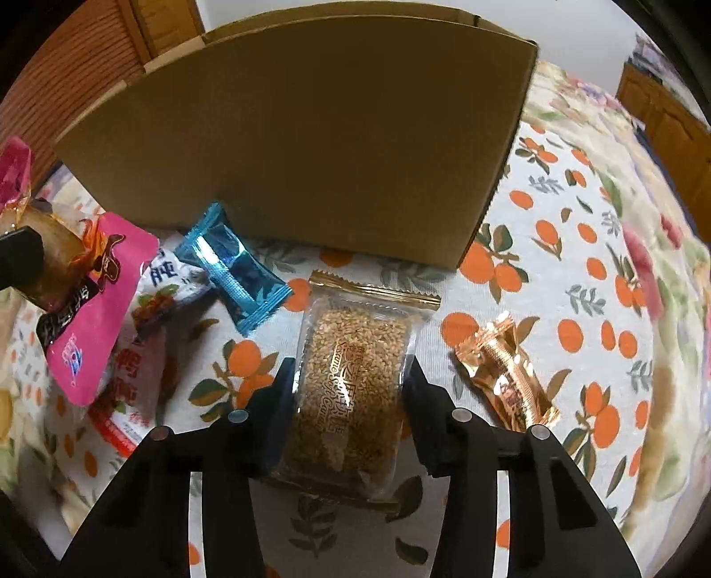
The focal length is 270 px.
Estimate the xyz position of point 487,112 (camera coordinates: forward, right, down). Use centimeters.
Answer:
(6.1, 4.2, -5.5)

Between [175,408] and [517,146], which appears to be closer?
[175,408]

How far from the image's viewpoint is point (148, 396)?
12.3 centimetres

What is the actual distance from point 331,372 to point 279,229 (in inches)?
3.44

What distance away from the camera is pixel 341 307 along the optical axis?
12.3cm

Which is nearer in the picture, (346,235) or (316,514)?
(316,514)

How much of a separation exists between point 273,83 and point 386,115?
0.127ft

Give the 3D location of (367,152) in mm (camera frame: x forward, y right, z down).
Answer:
(89, 7, -51)

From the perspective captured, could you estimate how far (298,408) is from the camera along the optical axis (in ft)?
0.33

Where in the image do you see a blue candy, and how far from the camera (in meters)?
(233, 267), 0.129 meters

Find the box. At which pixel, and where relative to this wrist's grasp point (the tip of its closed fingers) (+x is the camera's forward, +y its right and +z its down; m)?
[311,147], offset (-0.038, -0.015, -0.092)

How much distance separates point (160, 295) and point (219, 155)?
3.57 inches

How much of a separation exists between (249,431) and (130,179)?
169 millimetres

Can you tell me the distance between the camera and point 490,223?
0.531 ft

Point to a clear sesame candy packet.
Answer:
[351, 378]

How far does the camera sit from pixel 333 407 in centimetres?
10.1

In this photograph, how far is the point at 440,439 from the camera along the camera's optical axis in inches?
2.69

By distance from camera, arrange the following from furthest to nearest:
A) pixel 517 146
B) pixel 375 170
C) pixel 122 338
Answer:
1. pixel 517 146
2. pixel 122 338
3. pixel 375 170

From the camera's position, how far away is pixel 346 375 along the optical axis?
4.22 inches

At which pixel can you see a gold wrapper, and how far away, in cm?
(507, 378), 10.7 cm

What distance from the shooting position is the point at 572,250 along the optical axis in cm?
14.7
